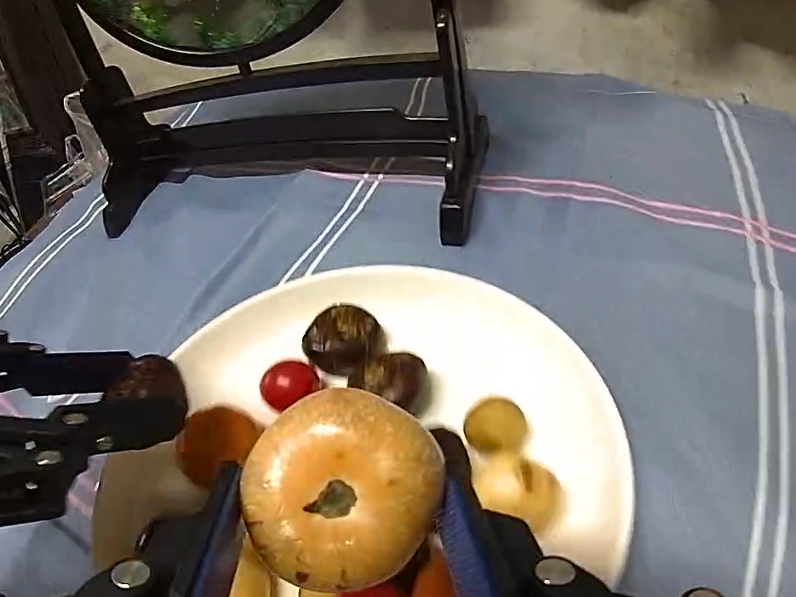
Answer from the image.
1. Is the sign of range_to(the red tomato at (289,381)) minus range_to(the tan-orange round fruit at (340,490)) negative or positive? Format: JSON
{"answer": "positive"}
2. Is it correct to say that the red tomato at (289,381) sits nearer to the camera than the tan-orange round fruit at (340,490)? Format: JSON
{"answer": "no"}
